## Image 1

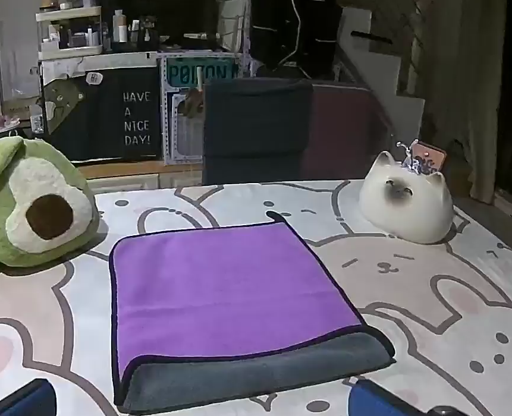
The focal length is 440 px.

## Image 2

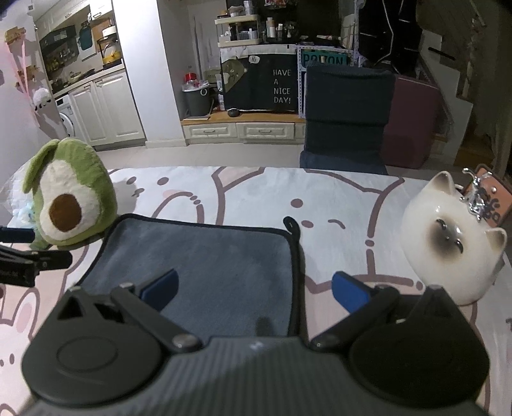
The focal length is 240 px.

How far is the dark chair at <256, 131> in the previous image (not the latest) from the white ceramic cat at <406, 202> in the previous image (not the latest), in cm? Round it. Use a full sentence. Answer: The real-world distance between the dark chair at <256, 131> in the previous image (not the latest) and the white ceramic cat at <406, 202> in the previous image (not the latest) is approximately 86cm.
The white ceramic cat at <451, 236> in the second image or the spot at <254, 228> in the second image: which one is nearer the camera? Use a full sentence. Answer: The nearer to the camera, of the white ceramic cat at <451, 236> in the second image and the spot at <254, 228> in the second image, is the white ceramic cat at <451, 236> in the second image.
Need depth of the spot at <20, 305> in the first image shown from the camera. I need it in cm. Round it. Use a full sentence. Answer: Along the camera's viewing axis, the spot at <20, 305> in the first image shown is 50cm out.
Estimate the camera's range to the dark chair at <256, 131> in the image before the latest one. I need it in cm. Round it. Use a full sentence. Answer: Relative to the camera, the dark chair at <256, 131> in the image before the latest one sits at a depth of 151cm.
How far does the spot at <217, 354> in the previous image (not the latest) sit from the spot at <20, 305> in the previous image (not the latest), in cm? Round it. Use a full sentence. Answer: Going straight from the spot at <20, 305> in the previous image (not the latest) to the spot at <217, 354> in the previous image (not the latest) covers 26cm.
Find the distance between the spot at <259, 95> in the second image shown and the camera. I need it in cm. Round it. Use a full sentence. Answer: The spot at <259, 95> in the second image shown appears at a camera distance of 179cm.
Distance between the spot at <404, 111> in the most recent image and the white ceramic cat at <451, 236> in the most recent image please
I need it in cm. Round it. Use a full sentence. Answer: The distance separating the spot at <404, 111> in the most recent image and the white ceramic cat at <451, 236> in the most recent image is roughly 157cm.
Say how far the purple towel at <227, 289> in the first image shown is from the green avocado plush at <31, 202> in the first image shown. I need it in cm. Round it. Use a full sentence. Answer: Going straight from the purple towel at <227, 289> in the first image shown to the green avocado plush at <31, 202> in the first image shown covers 29cm.
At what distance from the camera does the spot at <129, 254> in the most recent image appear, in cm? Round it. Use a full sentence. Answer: The spot at <129, 254> in the most recent image is at a depth of 31cm.
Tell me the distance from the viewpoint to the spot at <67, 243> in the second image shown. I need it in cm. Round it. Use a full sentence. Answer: Looking through the camera, the spot at <67, 243> in the second image shown is about 33cm away.
